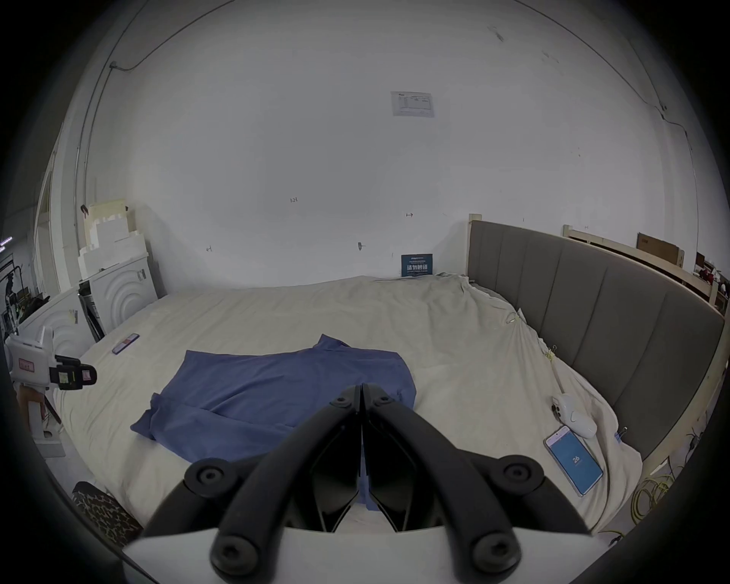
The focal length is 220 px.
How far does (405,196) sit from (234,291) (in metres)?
1.097

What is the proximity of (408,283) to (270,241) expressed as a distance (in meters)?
0.801

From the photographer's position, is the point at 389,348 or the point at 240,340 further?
the point at 240,340

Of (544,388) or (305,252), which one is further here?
(305,252)

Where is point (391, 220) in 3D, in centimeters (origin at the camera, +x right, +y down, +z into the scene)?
(13.9, -38.2, 109.9)

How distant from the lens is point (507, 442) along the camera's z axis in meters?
0.266

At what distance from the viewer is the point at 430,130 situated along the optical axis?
90.6 centimetres

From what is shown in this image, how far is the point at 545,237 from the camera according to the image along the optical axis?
473 millimetres

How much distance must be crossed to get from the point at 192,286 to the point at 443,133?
6.225 ft

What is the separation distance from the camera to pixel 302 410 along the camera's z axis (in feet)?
1.270

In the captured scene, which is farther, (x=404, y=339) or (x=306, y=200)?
(x=306, y=200)

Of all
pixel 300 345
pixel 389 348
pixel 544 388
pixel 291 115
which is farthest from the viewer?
pixel 291 115

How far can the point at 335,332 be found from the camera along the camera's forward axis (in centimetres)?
66.1

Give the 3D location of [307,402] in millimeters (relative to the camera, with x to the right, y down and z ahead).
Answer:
(-122, 231, 408)

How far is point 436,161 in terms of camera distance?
973mm

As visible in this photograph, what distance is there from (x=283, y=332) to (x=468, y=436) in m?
0.598

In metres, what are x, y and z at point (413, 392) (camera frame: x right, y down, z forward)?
(0.099, 0.206, 0.409)

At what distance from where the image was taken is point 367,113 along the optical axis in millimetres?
879

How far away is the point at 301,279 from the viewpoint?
121.9cm

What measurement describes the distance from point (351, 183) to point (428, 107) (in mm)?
624

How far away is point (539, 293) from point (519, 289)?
103 mm

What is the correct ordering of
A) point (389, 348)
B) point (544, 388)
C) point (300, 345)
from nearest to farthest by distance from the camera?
1. point (544, 388)
2. point (389, 348)
3. point (300, 345)

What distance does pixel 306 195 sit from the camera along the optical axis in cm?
105.0
